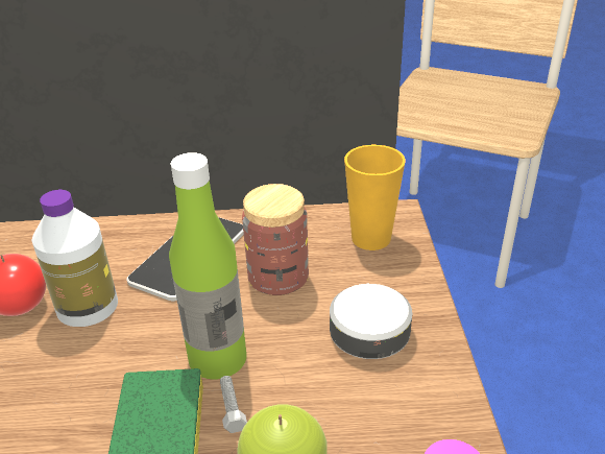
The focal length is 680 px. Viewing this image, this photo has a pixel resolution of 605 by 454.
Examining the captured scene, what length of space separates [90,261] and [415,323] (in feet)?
1.14

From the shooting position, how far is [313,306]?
0.76 meters

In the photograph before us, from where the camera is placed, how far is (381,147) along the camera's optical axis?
815mm

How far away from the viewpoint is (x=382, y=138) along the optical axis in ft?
3.68

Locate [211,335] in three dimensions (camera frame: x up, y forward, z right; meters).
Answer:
(-0.102, 0.638, -0.086)

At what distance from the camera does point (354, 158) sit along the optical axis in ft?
2.67

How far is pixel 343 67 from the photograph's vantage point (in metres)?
1.05

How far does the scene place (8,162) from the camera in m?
1.10

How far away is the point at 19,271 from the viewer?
2.382 feet

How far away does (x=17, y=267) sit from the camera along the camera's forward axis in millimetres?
728

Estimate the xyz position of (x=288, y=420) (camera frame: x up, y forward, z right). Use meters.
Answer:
(-0.156, 0.546, -0.011)

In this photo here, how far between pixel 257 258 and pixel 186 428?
0.697 feet

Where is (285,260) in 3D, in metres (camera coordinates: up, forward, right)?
(-0.036, 0.738, -0.018)

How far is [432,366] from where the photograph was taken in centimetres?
68.0
